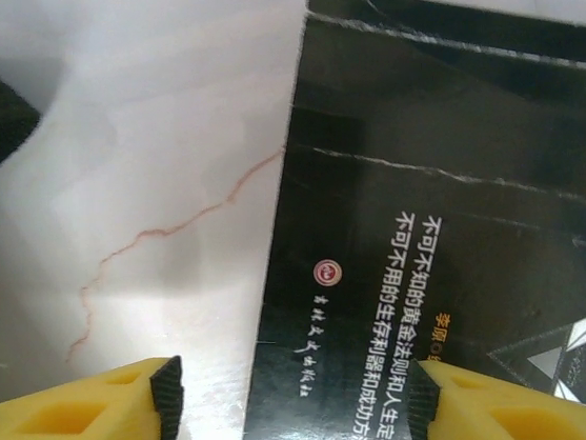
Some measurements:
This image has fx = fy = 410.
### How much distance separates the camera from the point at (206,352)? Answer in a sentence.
The camera is 0.114 meters from the point at (206,352).

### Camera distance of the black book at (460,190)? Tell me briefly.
Roughly 0.104 meters from the viewpoint.

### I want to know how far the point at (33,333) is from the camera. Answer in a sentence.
The camera is 0.113 meters from the point at (33,333).

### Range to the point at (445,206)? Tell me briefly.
Looks like 0.105 meters.

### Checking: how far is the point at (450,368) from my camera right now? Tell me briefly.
Approximately 0.083 meters.

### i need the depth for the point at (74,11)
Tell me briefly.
Estimated at 0.098 meters.

